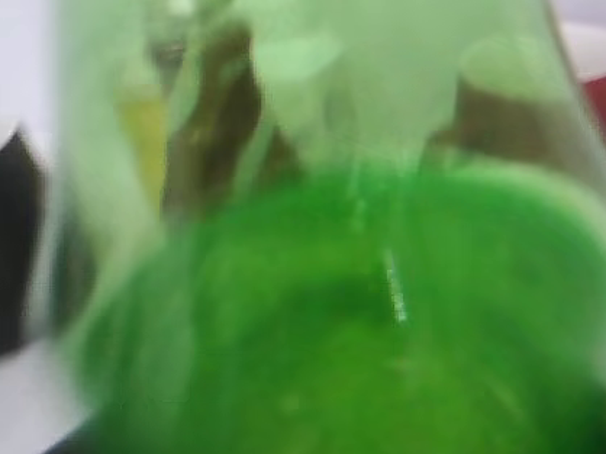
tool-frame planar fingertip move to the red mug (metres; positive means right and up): (0.102, 0.026)
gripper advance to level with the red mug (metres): 0.232
